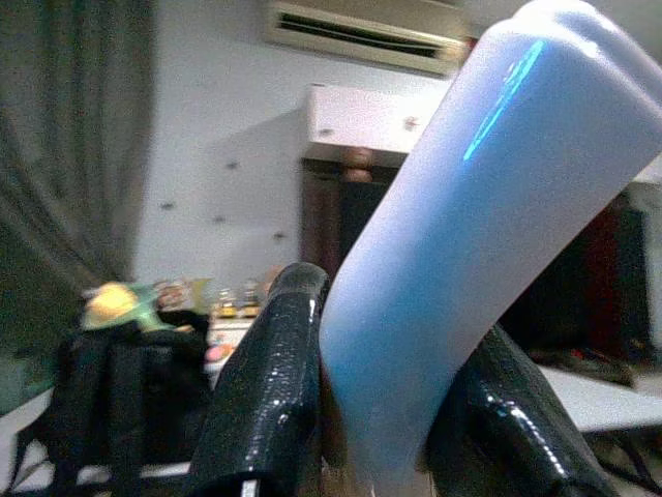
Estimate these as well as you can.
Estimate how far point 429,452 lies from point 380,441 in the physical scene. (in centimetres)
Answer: 0.9
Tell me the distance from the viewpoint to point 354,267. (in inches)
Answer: 2.6
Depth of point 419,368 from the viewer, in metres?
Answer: 0.061
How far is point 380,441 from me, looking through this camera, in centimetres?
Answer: 6.5
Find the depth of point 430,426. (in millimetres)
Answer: 66
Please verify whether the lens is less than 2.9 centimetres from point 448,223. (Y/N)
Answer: N
